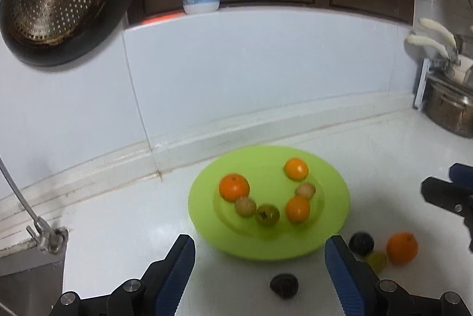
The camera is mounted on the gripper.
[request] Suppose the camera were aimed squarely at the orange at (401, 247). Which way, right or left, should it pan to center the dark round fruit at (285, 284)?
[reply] Left.
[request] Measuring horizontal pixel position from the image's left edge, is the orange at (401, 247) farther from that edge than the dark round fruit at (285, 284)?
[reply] Yes.
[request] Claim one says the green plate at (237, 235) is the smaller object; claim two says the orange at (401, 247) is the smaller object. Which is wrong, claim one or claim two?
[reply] Claim one.
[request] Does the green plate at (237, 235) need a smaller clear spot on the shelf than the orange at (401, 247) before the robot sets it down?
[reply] No.
